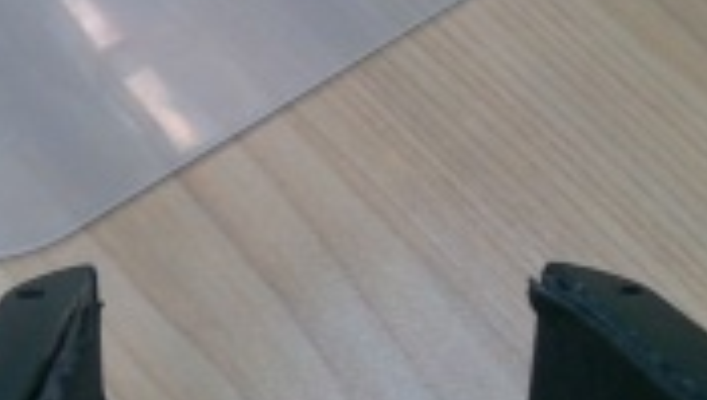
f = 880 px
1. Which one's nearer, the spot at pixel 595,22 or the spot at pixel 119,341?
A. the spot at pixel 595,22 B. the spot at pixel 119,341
B
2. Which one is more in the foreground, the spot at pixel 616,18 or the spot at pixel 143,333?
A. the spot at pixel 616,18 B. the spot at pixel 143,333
B
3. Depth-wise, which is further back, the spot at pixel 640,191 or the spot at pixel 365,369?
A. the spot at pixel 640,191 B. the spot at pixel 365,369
A
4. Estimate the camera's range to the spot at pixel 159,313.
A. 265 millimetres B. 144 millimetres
B
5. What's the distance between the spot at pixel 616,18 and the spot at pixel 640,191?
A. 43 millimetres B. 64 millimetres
A
